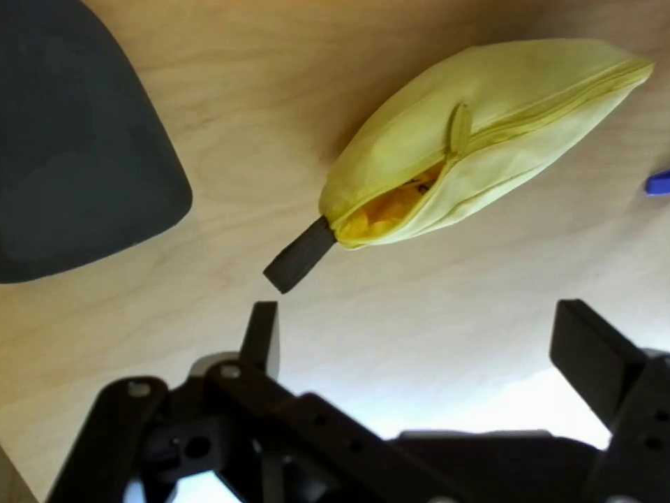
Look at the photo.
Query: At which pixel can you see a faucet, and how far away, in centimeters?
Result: The camera can't see the faucet from here.
Query: Locate the yellow bag and estimate the distance from the camera (centimeters).
Result: column 487, row 140, 26.0 cm
